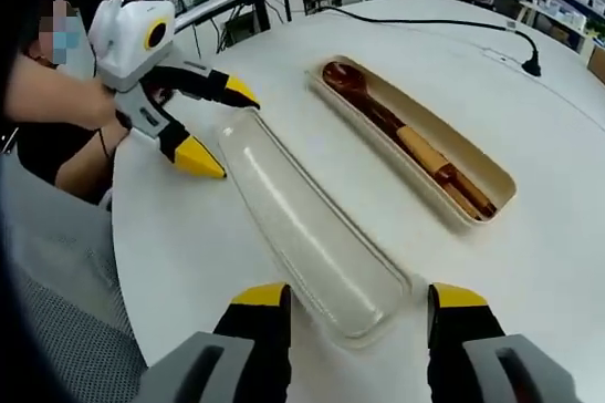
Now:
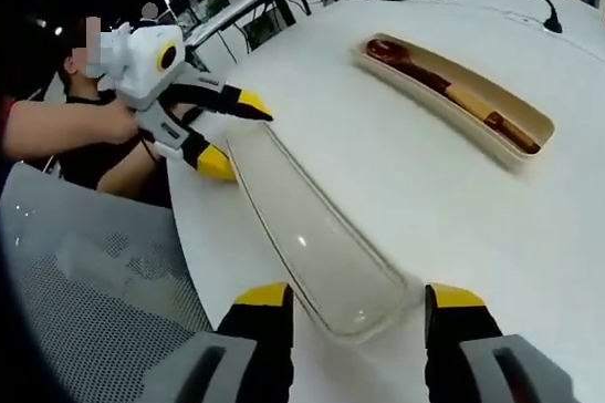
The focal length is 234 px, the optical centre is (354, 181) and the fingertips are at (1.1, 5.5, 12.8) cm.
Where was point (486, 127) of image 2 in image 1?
[433, 183]
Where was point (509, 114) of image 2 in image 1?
[466, 167]
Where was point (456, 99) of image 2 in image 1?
[407, 143]
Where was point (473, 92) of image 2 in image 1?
[430, 137]
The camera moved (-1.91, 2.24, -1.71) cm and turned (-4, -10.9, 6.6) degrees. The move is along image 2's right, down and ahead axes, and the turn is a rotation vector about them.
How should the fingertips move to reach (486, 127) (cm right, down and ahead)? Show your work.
In image 1: (433, 183)
Lens distortion: too large to triangulate
Depth by eye: about 14.3 cm
Right of the camera: about 9.2 cm
Down from the camera: about -3.8 cm
Offset = (right, down, depth) - fingertips = (9.2, -3.8, 14.3) - (1.1, 5.5, 12.8) = (8.1, -9.3, 1.5) cm
Would closing now pinch that exact spot? no
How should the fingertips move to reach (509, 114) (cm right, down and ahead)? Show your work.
In image 1: (466, 167)
Lens distortion: too large to triangulate
Depth by eye: about 15.2 cm
Right of the camera: about 12.4 cm
Down from the camera: about -5.3 cm
Offset = (right, down, depth) - fingertips = (12.4, -5.3, 15.2) - (1.1, 5.5, 12.8) = (11.3, -10.8, 2.4) cm
Would closing now pinch that exact spot? no
